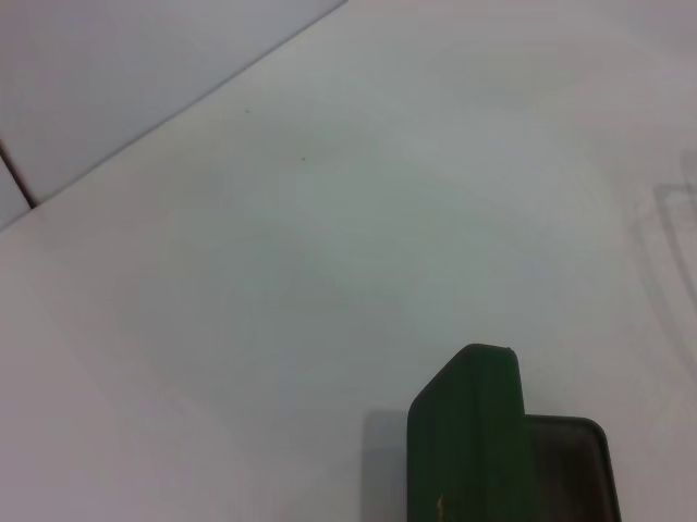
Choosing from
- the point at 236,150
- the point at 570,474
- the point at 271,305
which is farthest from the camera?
the point at 236,150

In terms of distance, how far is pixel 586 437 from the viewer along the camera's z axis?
0.907 feet

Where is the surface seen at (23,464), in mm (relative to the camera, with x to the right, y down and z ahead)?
(-131, 83, 275)

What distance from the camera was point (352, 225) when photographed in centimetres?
34.7

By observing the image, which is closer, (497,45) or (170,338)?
(170,338)

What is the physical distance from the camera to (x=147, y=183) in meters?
0.363

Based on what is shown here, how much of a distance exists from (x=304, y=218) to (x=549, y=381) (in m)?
0.146

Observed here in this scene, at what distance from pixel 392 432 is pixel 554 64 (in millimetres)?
265

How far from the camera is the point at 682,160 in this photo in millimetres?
375

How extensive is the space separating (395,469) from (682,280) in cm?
17.4

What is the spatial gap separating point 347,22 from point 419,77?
2.75 inches

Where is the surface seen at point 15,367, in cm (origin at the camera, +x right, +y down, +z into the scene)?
(-14.6, 4.6, 30.0)

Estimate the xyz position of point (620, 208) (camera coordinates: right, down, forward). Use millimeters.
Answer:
(148, -30, 356)

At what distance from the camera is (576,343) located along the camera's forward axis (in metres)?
0.309

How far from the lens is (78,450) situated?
279mm

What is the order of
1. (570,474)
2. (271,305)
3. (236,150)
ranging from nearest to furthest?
(570,474), (271,305), (236,150)

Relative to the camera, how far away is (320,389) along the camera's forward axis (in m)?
0.295

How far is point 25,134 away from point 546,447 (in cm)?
27.7

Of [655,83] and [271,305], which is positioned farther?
[655,83]

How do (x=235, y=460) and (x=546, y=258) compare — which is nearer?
(x=235, y=460)

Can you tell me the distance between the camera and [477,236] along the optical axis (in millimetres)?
344

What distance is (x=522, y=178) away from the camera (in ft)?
1.202

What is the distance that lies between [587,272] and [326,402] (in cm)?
14.7
